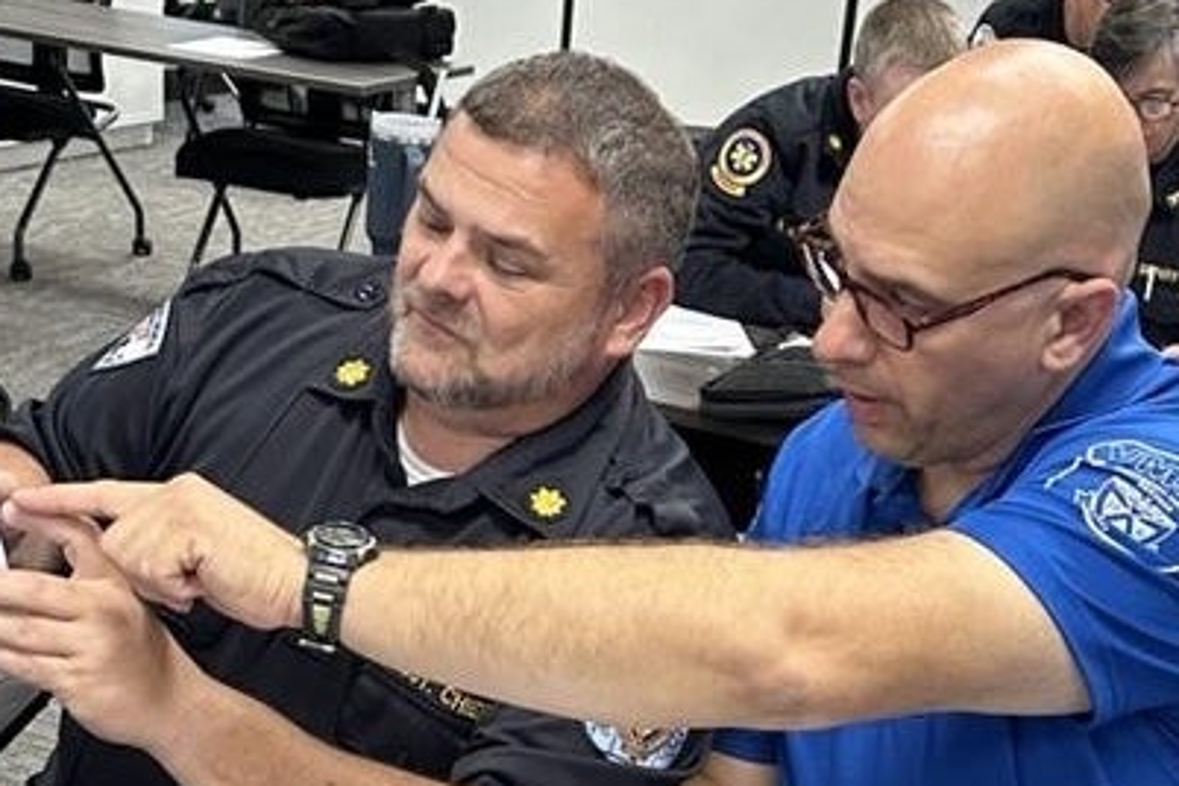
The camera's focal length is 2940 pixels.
Question: Could you tell me how long the black-framed eyeglasses located at (887,306) is in the real world, in cm?
Answer: 19

Question: Find the distance between the black-framed eyeglasses located at (887,306) and the camera. [cm]
Answer: 192

